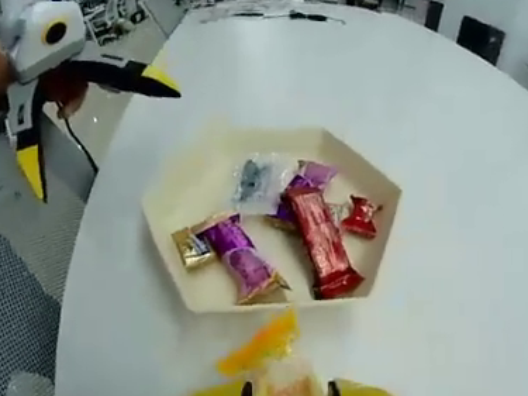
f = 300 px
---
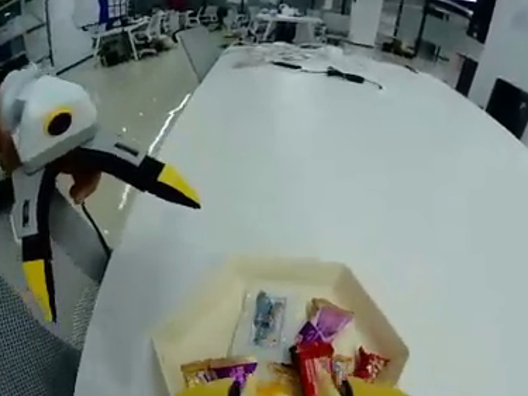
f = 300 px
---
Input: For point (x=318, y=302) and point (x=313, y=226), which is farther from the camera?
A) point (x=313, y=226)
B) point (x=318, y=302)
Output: A)
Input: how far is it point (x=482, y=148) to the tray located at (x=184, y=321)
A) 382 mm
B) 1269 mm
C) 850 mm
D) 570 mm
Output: C)
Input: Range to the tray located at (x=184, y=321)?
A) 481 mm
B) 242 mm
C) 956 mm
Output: B)
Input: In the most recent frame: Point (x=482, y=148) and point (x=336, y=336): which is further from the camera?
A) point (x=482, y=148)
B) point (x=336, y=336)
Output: A)
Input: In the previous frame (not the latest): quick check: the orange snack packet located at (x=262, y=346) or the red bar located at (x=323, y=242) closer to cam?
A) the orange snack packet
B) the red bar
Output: A)
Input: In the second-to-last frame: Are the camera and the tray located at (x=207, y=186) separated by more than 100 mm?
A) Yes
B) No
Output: A)
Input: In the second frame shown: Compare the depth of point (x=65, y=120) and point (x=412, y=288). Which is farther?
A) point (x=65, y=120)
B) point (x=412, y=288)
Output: B)
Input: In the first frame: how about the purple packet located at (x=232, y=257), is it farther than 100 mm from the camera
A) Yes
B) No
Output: A)
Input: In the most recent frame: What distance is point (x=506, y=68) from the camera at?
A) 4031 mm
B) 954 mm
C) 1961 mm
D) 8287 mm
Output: C)
